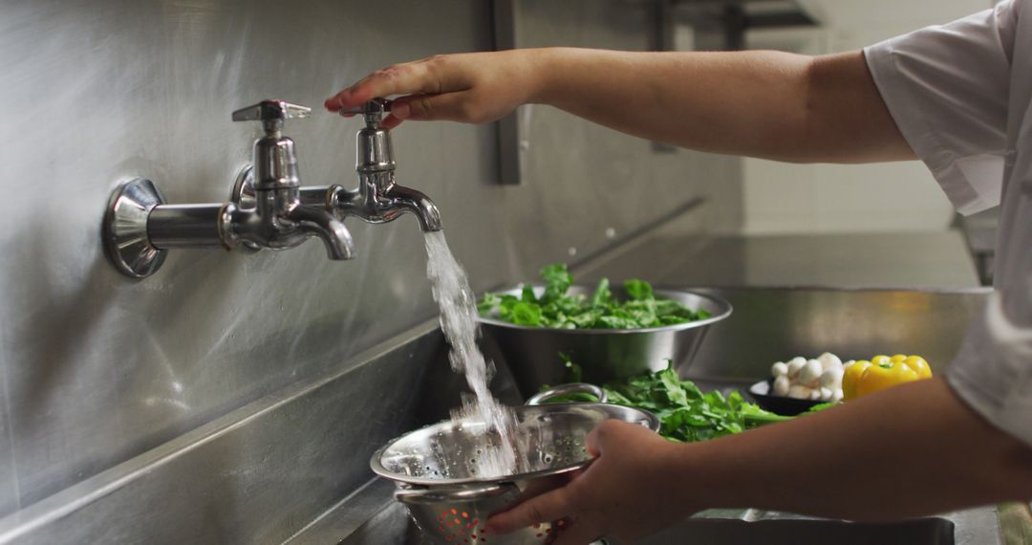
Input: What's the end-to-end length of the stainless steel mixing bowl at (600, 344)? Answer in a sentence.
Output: The length of the stainless steel mixing bowl at (600, 344) is about 0.28 metres.
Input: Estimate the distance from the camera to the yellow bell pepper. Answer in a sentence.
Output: From the viewpoint of this photo, the yellow bell pepper is 1.81 metres away.
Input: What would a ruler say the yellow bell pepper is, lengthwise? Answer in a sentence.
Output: Lengthwise, the yellow bell pepper comes in at around 0.10 metres.
